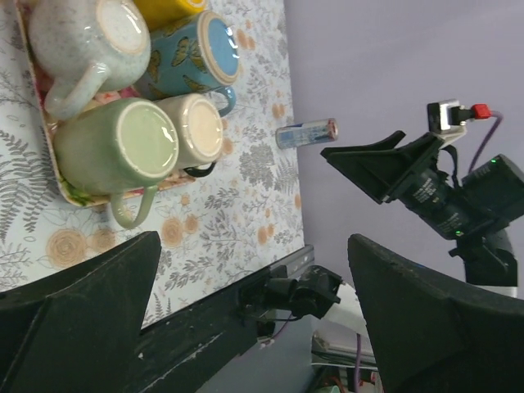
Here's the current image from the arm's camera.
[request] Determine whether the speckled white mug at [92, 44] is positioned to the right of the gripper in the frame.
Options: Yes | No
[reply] No
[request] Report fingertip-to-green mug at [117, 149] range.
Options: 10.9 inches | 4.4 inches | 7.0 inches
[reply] 7.0 inches
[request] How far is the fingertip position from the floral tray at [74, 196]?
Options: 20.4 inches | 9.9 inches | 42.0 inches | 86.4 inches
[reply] 9.9 inches
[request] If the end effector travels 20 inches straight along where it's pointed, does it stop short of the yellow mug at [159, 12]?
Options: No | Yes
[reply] No
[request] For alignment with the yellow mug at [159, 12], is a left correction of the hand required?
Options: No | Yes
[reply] Yes
